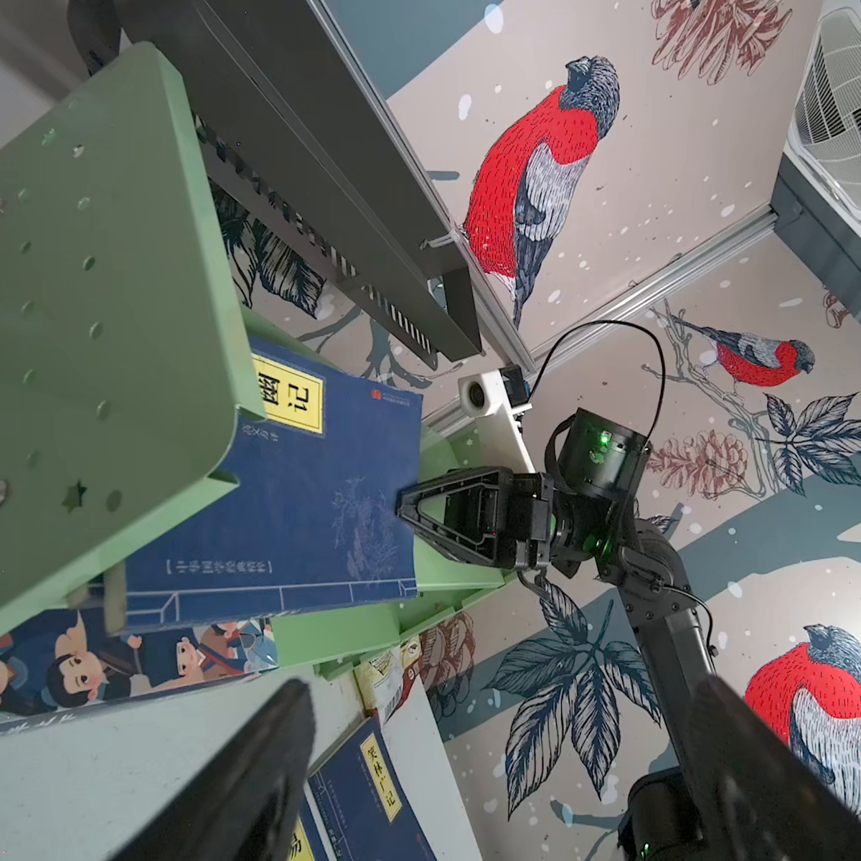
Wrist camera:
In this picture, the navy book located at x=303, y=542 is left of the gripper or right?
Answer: Left
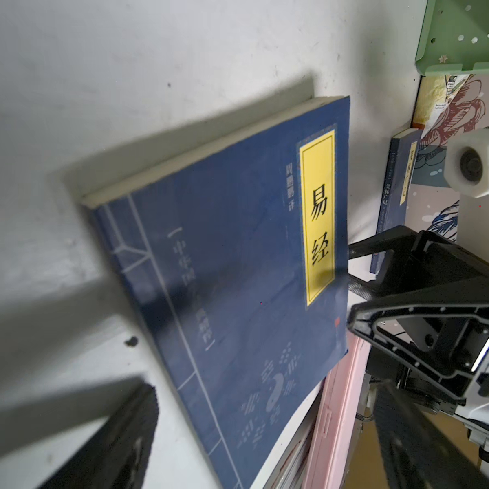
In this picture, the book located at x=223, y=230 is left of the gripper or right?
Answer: Left
